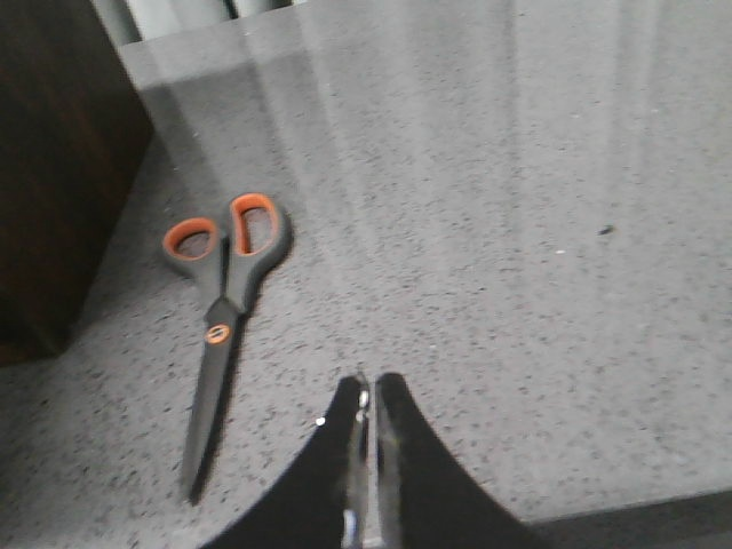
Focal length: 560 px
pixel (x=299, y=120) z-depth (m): 0.45
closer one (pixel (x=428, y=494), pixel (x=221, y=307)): pixel (x=428, y=494)
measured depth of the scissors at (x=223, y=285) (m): 0.30
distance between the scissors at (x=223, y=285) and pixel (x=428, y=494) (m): 0.24
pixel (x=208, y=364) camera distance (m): 0.26
